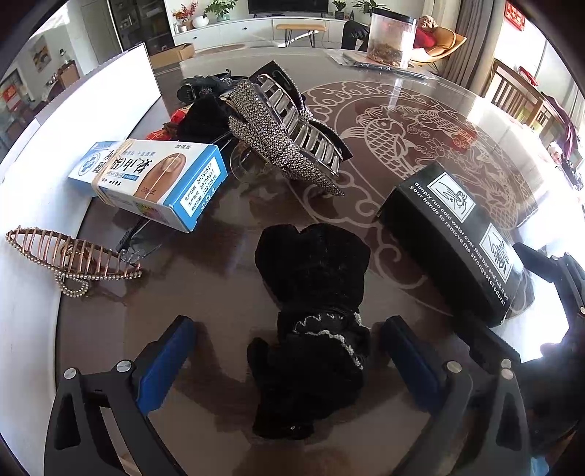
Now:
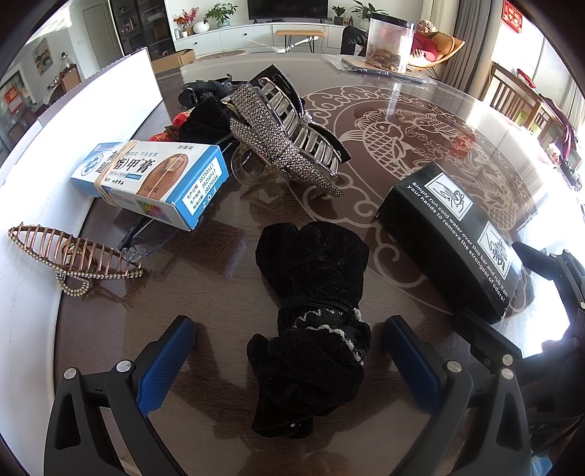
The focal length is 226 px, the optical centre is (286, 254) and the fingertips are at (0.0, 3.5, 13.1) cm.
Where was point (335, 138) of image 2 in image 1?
[336, 136]
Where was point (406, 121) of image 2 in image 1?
[407, 118]
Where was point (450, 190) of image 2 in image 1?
[453, 191]
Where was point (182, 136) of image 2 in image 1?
[181, 133]
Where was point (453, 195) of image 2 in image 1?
[456, 196]
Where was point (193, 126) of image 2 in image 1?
[191, 124]
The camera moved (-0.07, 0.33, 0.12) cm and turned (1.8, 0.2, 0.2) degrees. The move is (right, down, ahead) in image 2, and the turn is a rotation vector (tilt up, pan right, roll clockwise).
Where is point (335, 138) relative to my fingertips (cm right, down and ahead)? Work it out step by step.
Match in image 1: (336, 136)
Lens distortion: too large to triangulate
Depth ≈ 14.3 cm
Right of the camera ≈ 3.5 cm
Down from the camera ≈ -8.2 cm
From the fingertips = (right, down, depth) - fingertips = (3.5, -8.2, 14.3) - (0.0, 3.5, 13.1) = (3.5, -11.7, 1.2) cm
If I closed now, would that point be between the fingertips? no
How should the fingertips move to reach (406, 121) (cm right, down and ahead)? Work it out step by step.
Match in image 1: (407, 118)
Lens distortion: too large to triangulate
Depth ≈ 20.8 cm
Right of the camera ≈ 14.3 cm
Down from the camera ≈ -15.8 cm
From the fingertips = (right, down, depth) - fingertips = (14.3, -15.8, 20.8) - (0.0, 3.5, 13.1) = (14.3, -19.3, 7.7) cm
If I closed now, would that point be between the fingertips? no
